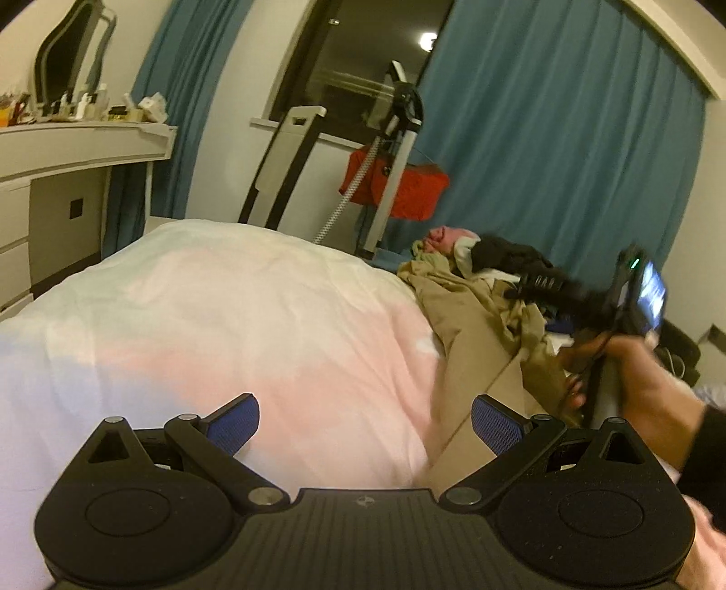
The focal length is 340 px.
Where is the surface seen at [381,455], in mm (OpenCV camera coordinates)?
(9, 95, 211)

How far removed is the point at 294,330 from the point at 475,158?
131.4 centimetres

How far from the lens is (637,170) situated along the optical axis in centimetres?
120.5

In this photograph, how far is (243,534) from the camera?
0.156 ft

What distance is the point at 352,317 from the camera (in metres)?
0.36

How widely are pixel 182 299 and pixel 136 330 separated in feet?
0.21

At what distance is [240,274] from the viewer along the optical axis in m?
0.35

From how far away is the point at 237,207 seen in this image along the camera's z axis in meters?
1.54

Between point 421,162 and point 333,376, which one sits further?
point 421,162

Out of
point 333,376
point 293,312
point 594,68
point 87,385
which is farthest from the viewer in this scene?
point 594,68

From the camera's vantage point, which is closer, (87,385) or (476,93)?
(87,385)

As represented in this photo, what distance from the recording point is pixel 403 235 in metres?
1.41

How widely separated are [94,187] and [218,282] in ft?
5.44

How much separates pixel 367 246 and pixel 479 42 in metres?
1.09

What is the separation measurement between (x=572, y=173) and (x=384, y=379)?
1538 mm

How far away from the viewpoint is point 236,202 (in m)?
1.53

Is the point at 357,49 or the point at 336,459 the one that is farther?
the point at 357,49

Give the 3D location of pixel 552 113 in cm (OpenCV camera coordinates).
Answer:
(84.3, -90.7, 116.9)

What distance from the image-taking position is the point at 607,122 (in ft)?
3.71

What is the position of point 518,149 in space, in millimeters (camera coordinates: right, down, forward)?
(664, -718, 1256)

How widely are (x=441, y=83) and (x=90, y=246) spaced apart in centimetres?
192.8

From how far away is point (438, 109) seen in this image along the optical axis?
122.2 cm

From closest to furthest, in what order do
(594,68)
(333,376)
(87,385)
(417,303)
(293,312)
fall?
1. (87,385)
2. (333,376)
3. (293,312)
4. (417,303)
5. (594,68)
